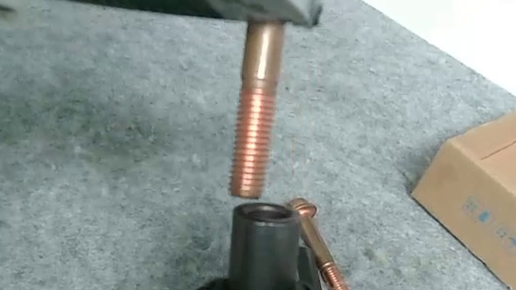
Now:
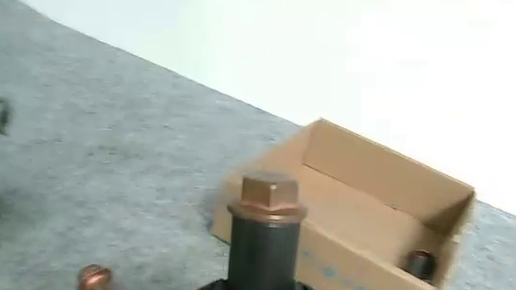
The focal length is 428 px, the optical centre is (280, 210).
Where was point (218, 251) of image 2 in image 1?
[413, 215]
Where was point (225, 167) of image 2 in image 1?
[428, 128]
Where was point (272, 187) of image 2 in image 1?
moved
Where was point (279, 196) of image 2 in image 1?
moved
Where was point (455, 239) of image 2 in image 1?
out of view
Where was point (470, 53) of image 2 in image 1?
out of view
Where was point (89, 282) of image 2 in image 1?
[298, 215]
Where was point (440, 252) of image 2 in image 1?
out of view
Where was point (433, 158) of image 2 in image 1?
out of view
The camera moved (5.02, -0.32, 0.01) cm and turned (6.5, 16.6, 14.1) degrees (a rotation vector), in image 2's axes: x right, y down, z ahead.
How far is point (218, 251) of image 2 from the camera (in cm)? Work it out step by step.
Match in image 1: (413, 215)
Lens distortion: small
Corrected for the turn = (413, 215) rotated by (-6.5, -16.6, -14.1) degrees = (290, 246)
Shift in x = 290 - 218 = 72 px
Pixels from centre = 290 - 280 = 10 px
Depth = (focal length * move right - pixels from centre * move ahead) / shift = (428 * 5.02 - 10 * 0.01) / 72 = (2148.56 - 0.1) / 72 = 2148.46 / 72 = 29.8 cm
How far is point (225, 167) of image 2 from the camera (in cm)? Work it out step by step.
Match in image 1: (428, 128)
Lens distortion: small
Corrected for the turn = (428, 128) rotated by (-6.5, -16.6, -14.1) degrees = (281, 163)
Shift in x = 281 - 225 = 56 px
Pixels from centre = 281 - 280 = 1 px
Depth = (focal length * move right - pixels from centre * move ahead) / shift = (428 * 5.02 - 1 * 0.01) / 56 = (2148.56 - 0.01) / 56 = 2148.55 / 56 = 38.4 cm
